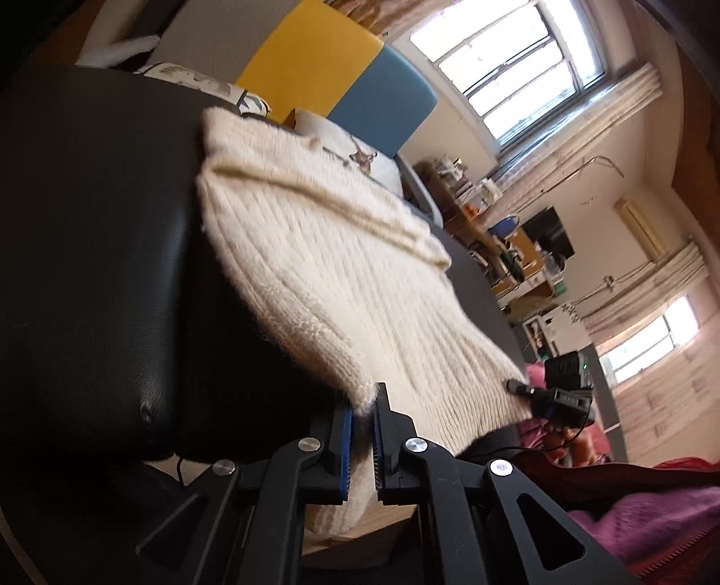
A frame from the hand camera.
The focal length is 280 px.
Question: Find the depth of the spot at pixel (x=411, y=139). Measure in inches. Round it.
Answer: 52 in

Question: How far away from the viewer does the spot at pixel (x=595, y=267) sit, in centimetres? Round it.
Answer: 224 cm

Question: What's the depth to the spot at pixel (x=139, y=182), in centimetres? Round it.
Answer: 19 cm

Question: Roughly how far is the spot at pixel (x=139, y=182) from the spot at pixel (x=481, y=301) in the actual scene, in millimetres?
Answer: 779 mm

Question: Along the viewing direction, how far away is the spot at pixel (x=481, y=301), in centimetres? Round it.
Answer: 72 cm

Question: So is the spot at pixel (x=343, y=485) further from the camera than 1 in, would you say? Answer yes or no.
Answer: yes

